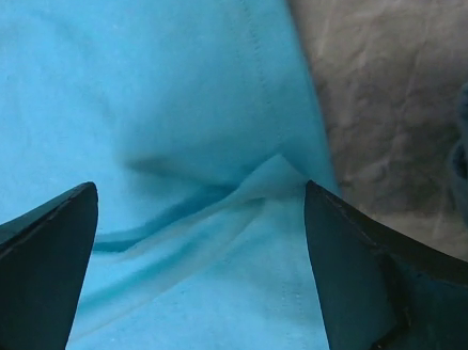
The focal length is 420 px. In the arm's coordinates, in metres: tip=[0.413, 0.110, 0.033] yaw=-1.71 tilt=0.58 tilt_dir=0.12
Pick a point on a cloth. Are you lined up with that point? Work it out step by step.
Cloth: at (133, 64)
Where the gripper would land: (207, 176)
Gap right in the picture ≈ -0.027 m
Gap up in the picture ≈ 0.044 m
Picture right, in the arm's axes = (cos(yaw), sin(yaw)) = (cos(-1.71), sin(-1.71)) = (-0.139, -0.990)
Picture up, in the arm's axes = (-sin(yaw), cos(yaw)) = (0.990, -0.139)
Move = gap right * picture right + gap up * picture up = -0.027 * (-0.139, -0.990) + 0.044 * (0.990, -0.139) = (0.047, 0.021) m
Goal = tip + move = (0.413, 0.110) + (0.047, 0.021) = (0.460, 0.131) m
Length of the move = sqrt(0.047^2 + 0.021^2) = 0.051 m
Lined up (within 0.02 m)? 0.051 >= 0.02, so no
